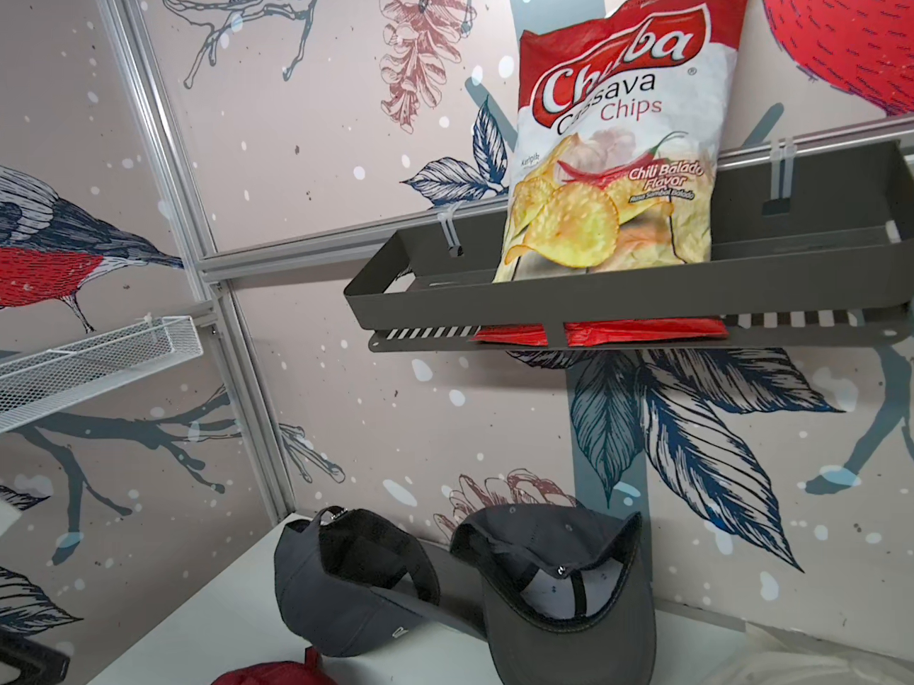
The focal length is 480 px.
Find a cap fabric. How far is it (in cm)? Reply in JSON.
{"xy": [562, 562], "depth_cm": 53.6}
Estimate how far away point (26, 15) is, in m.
0.580
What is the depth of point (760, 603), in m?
0.514
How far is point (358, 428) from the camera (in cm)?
75.5
